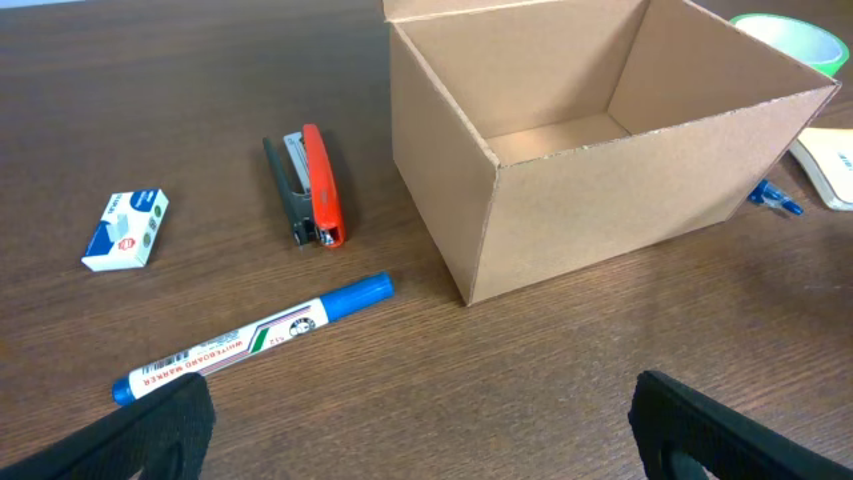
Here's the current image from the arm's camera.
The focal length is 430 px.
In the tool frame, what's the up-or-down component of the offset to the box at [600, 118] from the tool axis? Roughly 0.7 centimeters up.
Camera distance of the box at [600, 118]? About 35.6 centimeters.
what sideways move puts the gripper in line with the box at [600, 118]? 14.2 centimeters right, approximately.
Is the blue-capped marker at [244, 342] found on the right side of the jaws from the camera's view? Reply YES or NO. NO.
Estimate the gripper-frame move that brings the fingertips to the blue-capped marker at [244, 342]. It's 8.9 centimeters left, 6.5 centimeters down and 9.7 centimeters forward.
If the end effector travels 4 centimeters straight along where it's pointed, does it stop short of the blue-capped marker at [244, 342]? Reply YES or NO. YES.
